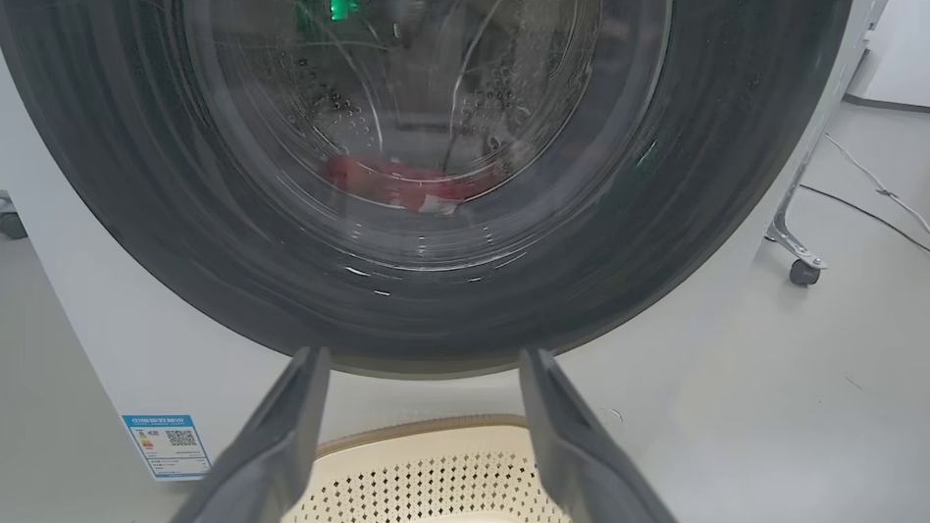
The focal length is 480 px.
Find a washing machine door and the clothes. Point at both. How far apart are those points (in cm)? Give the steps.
Washing machine door: at (97, 184), depth ≈ 27.4 cm
Clothes: at (392, 182), depth ≈ 40.9 cm
Offset across the image ≈ 16.5 cm
Depth offset = 40.9 - 27.4 = 13.5 cm
Straight-line distance = sqrt(offset across the image^2 + depth offset^2) = sqrt(16.5^2 + 13.5^2) = 21.3 cm
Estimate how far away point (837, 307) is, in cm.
89.9
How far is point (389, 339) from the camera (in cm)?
36.2
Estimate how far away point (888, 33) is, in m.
2.206
